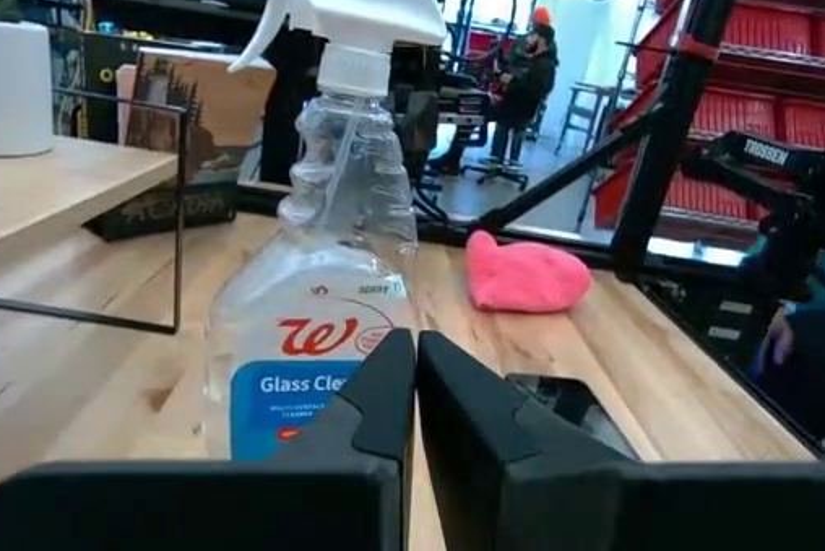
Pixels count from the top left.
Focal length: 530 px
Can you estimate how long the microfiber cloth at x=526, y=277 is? 14.9 cm
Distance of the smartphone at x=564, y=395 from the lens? 44.6 cm
